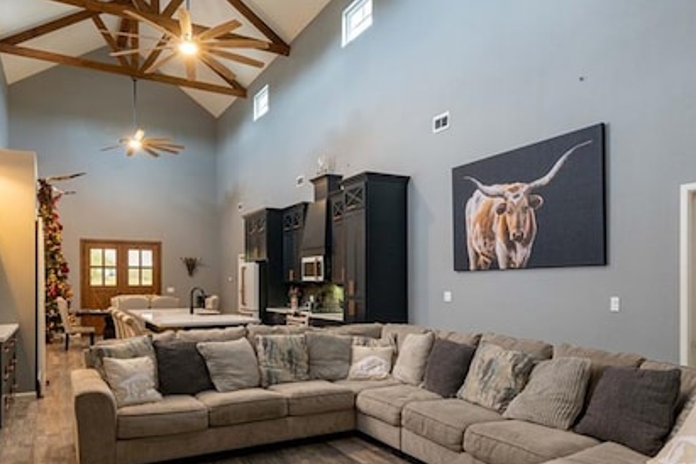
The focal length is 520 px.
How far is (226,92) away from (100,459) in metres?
9.31

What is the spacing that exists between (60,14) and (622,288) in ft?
32.6

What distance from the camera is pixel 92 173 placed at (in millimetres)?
11511

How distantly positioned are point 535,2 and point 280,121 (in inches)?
233

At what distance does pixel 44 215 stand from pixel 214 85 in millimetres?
4612

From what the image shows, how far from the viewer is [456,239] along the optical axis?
548cm

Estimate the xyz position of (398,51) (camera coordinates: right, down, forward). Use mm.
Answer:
(620, -2224, 6576)

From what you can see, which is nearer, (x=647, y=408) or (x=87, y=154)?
(x=647, y=408)

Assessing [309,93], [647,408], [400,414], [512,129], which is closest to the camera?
[647,408]

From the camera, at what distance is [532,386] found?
3.42 m

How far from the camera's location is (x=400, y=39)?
6.55 metres

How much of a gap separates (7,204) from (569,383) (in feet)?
19.3

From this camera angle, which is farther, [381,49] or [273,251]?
[273,251]

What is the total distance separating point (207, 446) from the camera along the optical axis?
3.72 meters

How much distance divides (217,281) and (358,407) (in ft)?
30.0

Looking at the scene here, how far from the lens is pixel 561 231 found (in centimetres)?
438

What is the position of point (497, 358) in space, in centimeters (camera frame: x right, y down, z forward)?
(107, 92, 378)

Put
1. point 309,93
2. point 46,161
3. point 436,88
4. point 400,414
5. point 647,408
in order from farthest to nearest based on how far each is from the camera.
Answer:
point 46,161 → point 309,93 → point 436,88 → point 400,414 → point 647,408

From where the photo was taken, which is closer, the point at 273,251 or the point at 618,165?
the point at 618,165

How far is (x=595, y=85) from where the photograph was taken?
13.8 ft

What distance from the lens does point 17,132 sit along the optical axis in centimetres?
1093

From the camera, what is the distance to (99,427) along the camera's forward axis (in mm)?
3356

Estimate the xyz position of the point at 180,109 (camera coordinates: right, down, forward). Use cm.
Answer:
(-412, -299, 1279)
